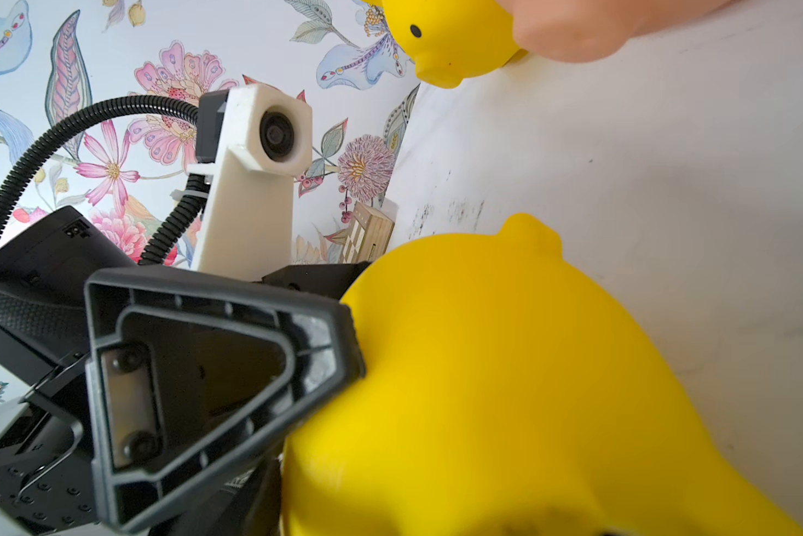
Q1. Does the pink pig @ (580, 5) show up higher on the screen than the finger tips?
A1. Yes

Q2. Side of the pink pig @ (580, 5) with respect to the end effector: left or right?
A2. Right

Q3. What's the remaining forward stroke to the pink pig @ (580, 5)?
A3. 53 millimetres

